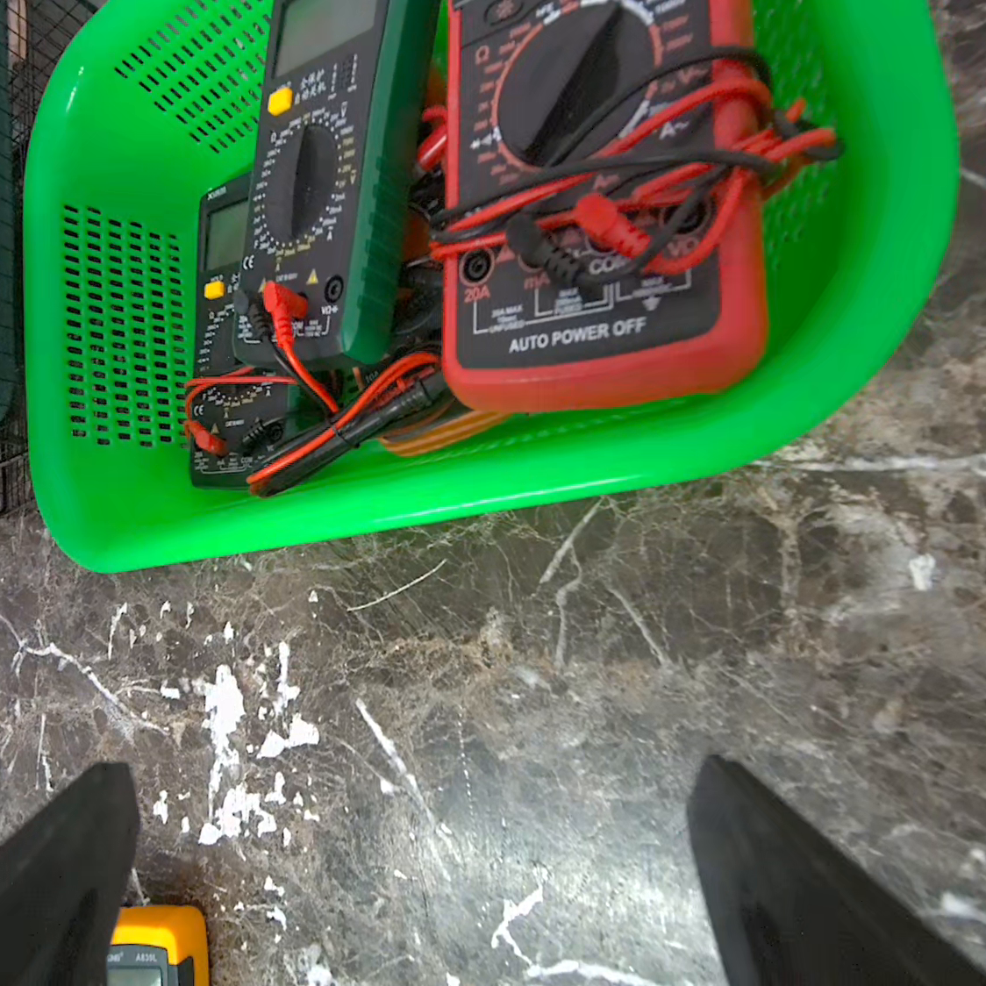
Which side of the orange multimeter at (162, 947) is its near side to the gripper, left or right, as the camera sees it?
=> Right
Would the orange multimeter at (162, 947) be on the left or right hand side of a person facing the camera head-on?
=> Right
